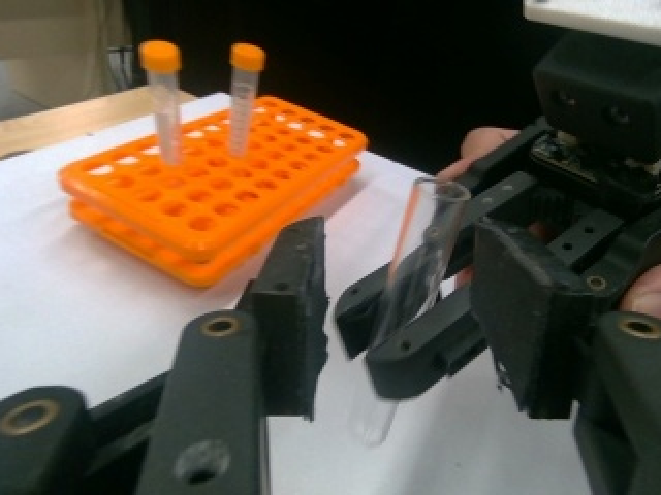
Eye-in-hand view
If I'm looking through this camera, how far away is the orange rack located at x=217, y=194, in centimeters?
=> 30.9 centimeters.
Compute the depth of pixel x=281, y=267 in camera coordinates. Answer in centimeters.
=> 8.6 centimeters.
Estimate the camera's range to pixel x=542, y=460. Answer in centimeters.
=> 24.1 centimeters.
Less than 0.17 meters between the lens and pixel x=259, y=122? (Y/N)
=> N.
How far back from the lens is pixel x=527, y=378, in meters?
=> 0.075 meters.
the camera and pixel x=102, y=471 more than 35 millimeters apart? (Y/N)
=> Y.
